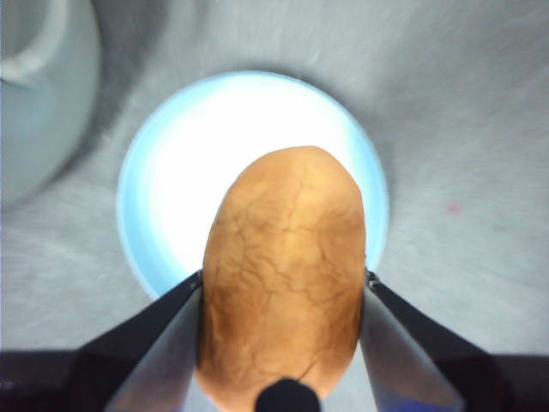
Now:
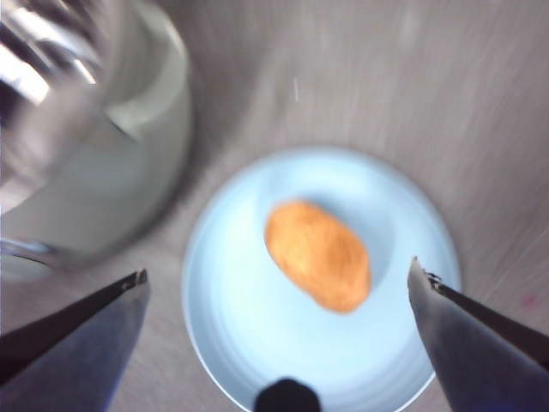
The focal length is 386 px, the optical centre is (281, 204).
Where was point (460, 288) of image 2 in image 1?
[390, 201]
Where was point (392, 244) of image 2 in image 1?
hidden
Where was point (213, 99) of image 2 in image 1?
[123, 8]
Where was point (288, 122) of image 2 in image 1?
[213, 34]
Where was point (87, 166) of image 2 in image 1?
out of view
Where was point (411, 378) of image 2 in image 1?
hidden
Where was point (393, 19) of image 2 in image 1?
out of view
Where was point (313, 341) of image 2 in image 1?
hidden
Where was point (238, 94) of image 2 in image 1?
[151, 1]
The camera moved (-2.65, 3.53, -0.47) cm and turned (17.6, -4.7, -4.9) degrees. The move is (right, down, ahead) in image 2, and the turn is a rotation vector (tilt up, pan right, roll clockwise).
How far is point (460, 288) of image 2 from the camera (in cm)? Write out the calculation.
Match in image 1: (390, 201)
Lens distortion: small
With the camera's turn undone = (390, 201) rotated by (-17.6, 4.7, 4.9) degrees = (426, 337)
Parallax in y = 337 − 288 = 49 px
Pixels from centre = 337 − 204 = 133 px
Depth = (focal length × move down − pixels from centre × move ahead) / parallax = (386 × 3.53 − 133 × (-0.47)) / 49 = (1362.58 − (-62.51)) / 49 = 1425.09 / 49 = 29.1 cm
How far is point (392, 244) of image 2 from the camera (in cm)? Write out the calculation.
Match in image 1: hidden, so can't triangulate
Estimated depth ≈ 30.1 cm
